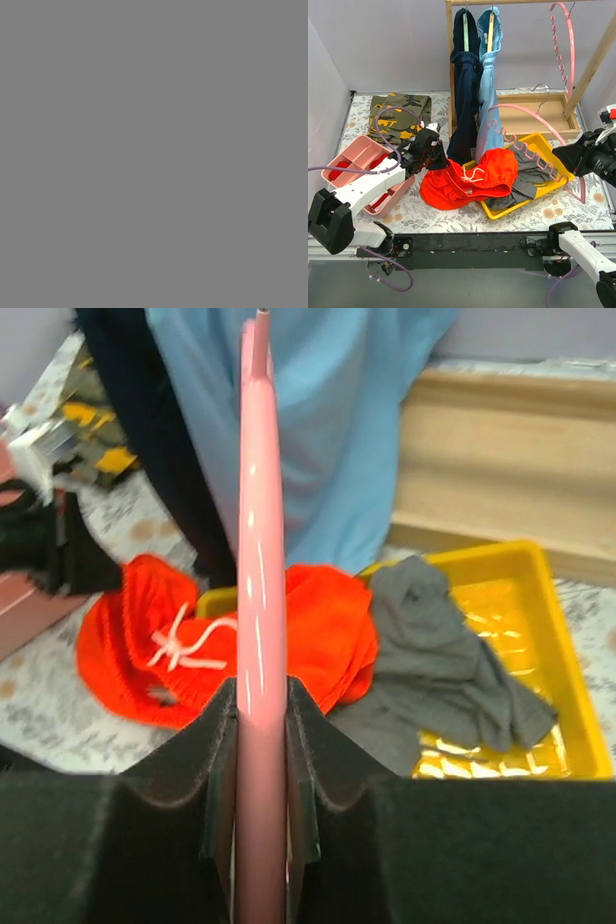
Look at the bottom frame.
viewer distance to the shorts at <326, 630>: 48.0 cm.
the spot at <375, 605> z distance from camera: 50.4 cm.
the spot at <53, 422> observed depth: 41.8 cm.
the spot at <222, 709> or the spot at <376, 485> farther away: The spot at <376, 485>.
